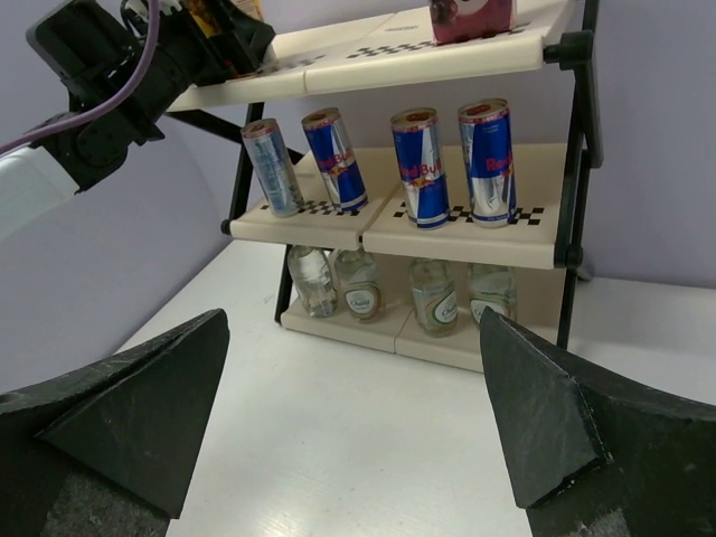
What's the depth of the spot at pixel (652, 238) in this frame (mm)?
642 mm

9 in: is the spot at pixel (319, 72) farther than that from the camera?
Yes

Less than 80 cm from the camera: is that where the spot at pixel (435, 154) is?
Yes

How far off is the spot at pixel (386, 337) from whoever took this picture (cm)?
69.0 cm

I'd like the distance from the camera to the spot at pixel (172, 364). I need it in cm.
10.9 cm

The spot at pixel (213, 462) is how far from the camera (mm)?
620 mm

